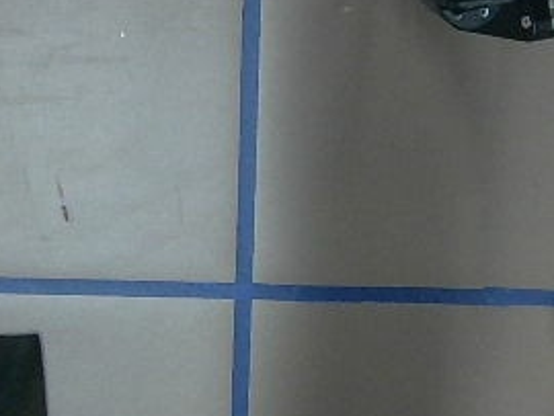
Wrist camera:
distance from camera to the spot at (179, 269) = 55.5 centimeters
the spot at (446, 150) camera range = 53.5 centimeters
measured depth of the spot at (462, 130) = 53.1 centimeters
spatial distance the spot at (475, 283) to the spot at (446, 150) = 8.1 centimeters
